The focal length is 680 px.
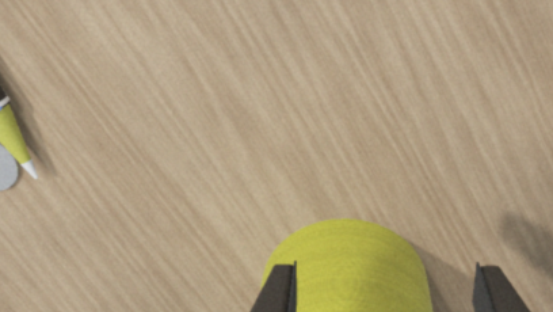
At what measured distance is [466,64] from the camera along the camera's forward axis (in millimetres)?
229

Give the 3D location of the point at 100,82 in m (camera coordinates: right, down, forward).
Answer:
(-0.061, -0.026, 0.245)

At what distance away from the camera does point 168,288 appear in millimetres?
284

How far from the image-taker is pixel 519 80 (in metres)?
0.23

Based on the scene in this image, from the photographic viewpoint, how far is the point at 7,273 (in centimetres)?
28.7

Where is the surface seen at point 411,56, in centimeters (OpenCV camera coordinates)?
(4.6, -3.4, 23.0)

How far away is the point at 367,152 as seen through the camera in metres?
0.25

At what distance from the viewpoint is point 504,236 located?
0.26 m

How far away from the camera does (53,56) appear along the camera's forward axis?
0.24 metres

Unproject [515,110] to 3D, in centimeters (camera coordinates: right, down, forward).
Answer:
(8.5, -1.6, 23.5)

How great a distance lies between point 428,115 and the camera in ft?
0.78

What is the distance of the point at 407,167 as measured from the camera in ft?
0.82
